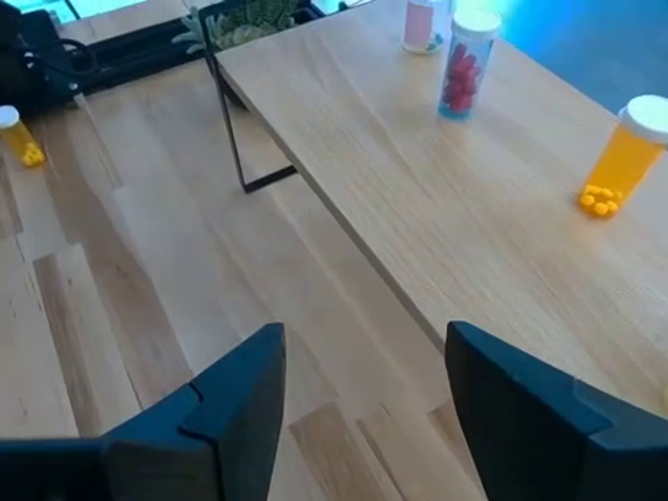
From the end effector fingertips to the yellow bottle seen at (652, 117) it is 7 in.
